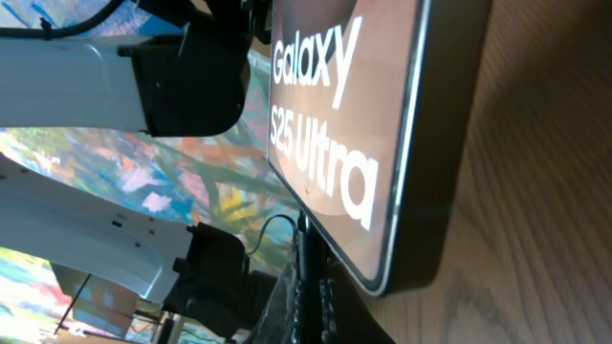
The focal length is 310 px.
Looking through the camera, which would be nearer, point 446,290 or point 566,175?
point 566,175

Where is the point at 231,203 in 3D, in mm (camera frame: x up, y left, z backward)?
(-128, 277, -1210)

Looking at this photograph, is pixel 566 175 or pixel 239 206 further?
pixel 239 206

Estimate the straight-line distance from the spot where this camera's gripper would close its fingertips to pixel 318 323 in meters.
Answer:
0.03

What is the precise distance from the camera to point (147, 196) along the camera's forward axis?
1.22m

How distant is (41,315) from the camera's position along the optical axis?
2666mm

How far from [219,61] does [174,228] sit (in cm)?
18.5

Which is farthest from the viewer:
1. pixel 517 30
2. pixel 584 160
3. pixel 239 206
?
pixel 239 206

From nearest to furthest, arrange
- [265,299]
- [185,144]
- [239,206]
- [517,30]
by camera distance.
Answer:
1. [517,30]
2. [265,299]
3. [185,144]
4. [239,206]

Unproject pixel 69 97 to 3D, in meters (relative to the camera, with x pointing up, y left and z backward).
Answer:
(0.045, 0.145, -0.190)

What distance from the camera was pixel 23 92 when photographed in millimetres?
187

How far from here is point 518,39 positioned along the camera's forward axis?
0.823 feet

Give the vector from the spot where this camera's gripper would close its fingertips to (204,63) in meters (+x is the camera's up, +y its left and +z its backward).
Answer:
(0.099, 0.059, -0.090)

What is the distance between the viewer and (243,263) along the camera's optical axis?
1.075 ft

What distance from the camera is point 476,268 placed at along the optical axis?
206 millimetres

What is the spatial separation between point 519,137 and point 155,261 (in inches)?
12.11

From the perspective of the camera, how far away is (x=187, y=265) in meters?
0.29

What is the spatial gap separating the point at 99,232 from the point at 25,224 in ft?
0.17

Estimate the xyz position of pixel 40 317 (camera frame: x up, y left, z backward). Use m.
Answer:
(-1.305, 2.320, -2.719)

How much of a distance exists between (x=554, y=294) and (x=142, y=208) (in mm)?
1376

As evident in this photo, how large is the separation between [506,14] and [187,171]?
1028 mm

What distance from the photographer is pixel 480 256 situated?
20.6 centimetres

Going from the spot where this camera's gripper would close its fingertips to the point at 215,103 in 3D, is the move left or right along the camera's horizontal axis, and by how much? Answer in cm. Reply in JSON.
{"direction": "left", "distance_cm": 5.4}

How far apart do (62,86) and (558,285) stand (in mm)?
303

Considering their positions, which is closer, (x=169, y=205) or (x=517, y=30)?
(x=517, y=30)

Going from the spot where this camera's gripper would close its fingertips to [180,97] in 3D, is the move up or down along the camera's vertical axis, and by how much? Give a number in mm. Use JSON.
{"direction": "up", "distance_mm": 79}

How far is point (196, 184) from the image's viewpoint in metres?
1.15
